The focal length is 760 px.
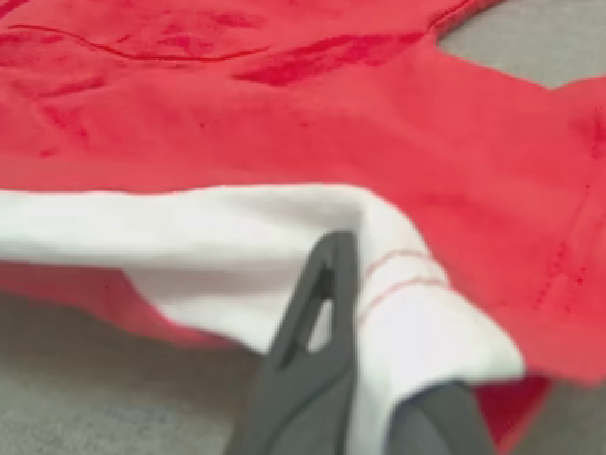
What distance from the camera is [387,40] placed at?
24.6cm

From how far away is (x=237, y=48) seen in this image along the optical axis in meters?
0.27

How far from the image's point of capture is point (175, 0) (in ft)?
0.96

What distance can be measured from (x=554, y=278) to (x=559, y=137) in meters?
0.04

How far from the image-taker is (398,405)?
0.07 m

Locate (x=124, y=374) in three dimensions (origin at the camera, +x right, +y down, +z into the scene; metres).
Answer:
(-0.044, 0.036, 0.192)

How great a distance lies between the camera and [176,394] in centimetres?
18.2

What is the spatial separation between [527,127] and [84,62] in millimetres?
169

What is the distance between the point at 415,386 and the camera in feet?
0.23

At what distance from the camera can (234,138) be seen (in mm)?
215

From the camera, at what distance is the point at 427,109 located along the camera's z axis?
0.20 meters

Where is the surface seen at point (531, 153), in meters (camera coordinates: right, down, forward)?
(0.056, -0.018, 0.180)

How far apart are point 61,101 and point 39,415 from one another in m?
0.11

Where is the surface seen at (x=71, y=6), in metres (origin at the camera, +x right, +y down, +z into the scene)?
(-0.092, -0.088, 0.306)

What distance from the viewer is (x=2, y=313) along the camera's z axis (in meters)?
0.23

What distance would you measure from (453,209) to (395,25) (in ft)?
0.34
